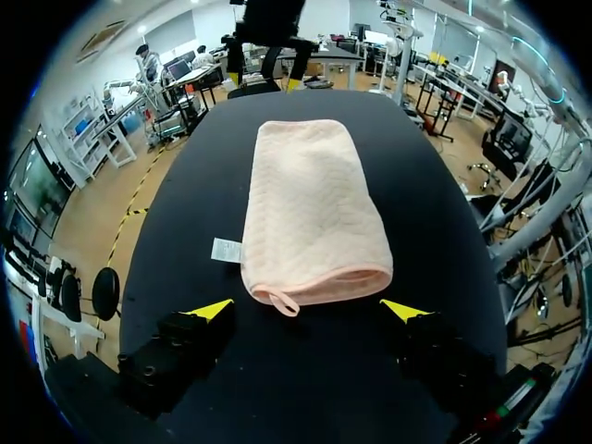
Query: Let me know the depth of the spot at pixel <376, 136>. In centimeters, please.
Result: 40.5
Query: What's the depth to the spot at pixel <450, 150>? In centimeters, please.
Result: 152.5
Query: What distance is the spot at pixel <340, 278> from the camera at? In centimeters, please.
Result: 19.9
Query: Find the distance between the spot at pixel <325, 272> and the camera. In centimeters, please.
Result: 19.5
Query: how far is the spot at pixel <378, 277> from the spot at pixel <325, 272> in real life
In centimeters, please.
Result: 6.0
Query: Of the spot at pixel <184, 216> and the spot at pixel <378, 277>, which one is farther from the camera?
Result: spot at pixel <184, 216>
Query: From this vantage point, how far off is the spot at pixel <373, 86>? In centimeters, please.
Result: 233.6
